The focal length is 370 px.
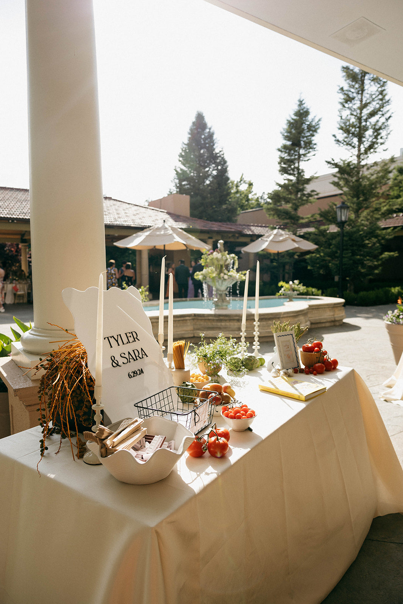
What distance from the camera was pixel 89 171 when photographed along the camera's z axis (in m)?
2.55

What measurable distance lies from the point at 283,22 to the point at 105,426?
3.52 metres

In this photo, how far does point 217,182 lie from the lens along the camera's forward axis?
1309 inches

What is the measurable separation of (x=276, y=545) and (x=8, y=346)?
10.4ft

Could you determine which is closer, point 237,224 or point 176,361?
point 176,361

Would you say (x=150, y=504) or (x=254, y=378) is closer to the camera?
(x=150, y=504)

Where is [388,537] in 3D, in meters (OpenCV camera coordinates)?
(1.20, 1.52, 2.37)

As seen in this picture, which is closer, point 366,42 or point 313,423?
point 313,423

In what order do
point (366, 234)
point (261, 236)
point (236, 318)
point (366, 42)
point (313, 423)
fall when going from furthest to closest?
point (261, 236) > point (366, 234) > point (236, 318) > point (366, 42) > point (313, 423)

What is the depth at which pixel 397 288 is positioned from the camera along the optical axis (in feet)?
50.5

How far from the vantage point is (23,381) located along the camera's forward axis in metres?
2.50

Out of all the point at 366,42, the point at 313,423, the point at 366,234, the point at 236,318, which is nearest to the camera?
the point at 313,423

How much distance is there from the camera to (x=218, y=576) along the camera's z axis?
1248 millimetres

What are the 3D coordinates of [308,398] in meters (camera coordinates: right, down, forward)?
(0.61, 0.55, 2.07)

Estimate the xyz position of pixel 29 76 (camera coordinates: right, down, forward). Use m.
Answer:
(-1.16, -1.52, 2.48)

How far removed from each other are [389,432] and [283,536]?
2.64 meters

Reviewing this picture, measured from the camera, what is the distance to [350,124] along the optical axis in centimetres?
1778

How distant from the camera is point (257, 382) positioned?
2383 mm

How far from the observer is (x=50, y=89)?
7.99 feet

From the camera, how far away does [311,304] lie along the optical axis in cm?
945

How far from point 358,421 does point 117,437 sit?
1.88m

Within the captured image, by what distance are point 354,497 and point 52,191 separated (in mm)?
2778

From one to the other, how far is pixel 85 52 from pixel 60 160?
0.74 m
